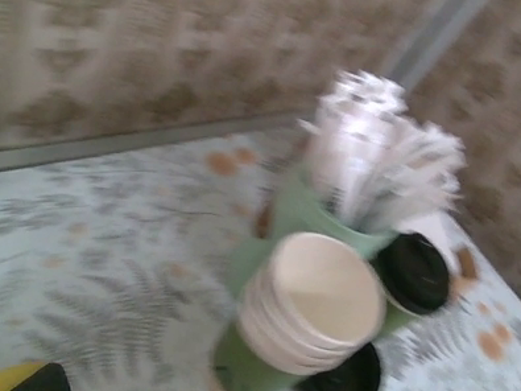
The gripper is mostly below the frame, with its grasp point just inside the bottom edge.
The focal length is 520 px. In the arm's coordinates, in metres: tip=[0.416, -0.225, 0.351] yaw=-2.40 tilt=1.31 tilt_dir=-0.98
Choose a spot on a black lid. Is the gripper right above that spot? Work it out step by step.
Black lid: at (342, 390)
Where the gripper would land: below the image
Offset right in the image ≈ 0.199 m
Offset up in the image ≈ 0.180 m
Image right, in the arm's axes = (cos(yaw), sin(yaw)) = (cos(-2.40), sin(-2.40)) = (-0.737, -0.675)
Image up, in the arm's axes = (-sin(yaw), cos(yaw)) = (0.675, -0.737)
Move = offset right × image right + offset up × image up = 0.199 × (-0.737, -0.675) + 0.180 × (0.675, -0.737) = (-0.025, -0.267) m
Goal = tip + move = (0.416, -0.225) + (-0.025, -0.267) = (0.391, -0.492) m
Length of the move = √((-0.025)² + (-0.267)²) = 0.268 m
Lined up (within 0.02 m)? 0.268 ≥ 0.02, so no
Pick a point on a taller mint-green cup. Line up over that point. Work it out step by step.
Taller mint-green cup: at (298, 212)
Where the gripper would land: below the image
Offset right in the image ≈ 0.089 m
Offset up in the image ≈ 0.254 m
Image right, in the arm's axes = (cos(yaw), sin(yaw)) = (cos(-2.40), sin(-2.40)) = (-0.737, -0.675)
Image up, in the arm's axes = (-sin(yaw), cos(yaw)) = (0.675, -0.737)
Move = offset right × image right + offset up × image up = 0.089 × (-0.737, -0.675) + 0.254 × (0.675, -0.737) = (0.106, -0.247) m
Goal = tip + move = (0.416, -0.225) + (0.106, -0.247) = (0.522, -0.472) m
Length of the move = √(0.106² + (-0.247)²) = 0.269 m
Lined up already (within 0.02 m)? 0.269 ≥ 0.02, so no
